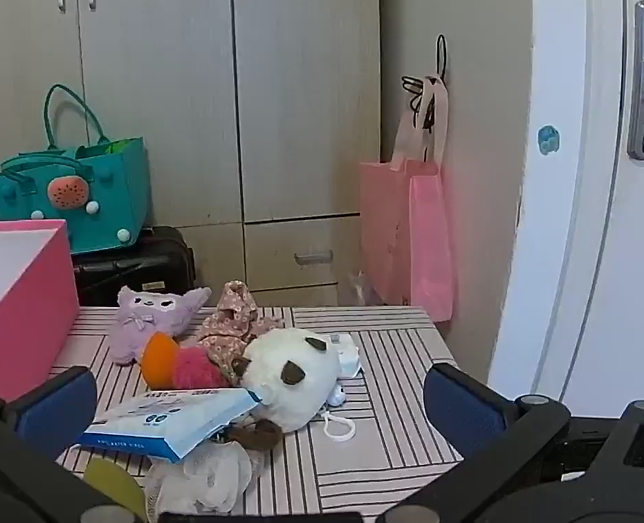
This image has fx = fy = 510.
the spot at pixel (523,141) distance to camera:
24.6 in
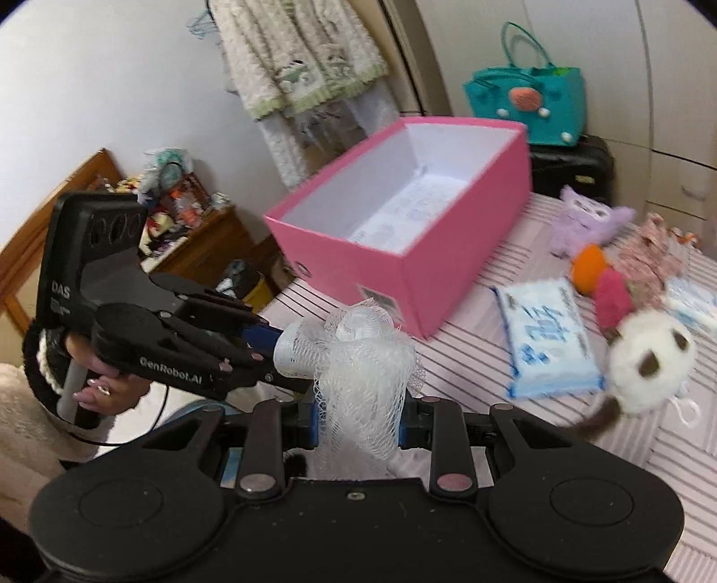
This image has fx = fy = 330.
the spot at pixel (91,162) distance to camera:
40.4 in
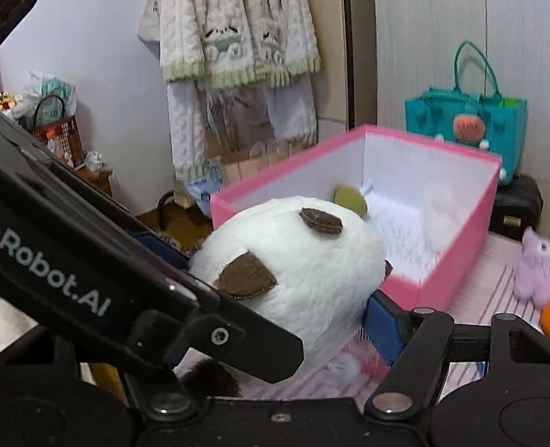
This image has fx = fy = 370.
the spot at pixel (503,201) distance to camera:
32.1 in
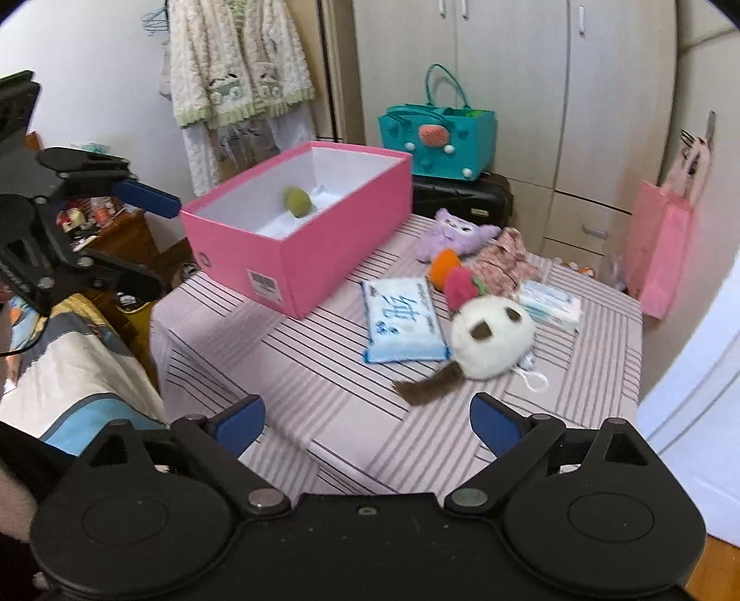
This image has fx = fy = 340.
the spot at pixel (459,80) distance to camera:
34.0 in
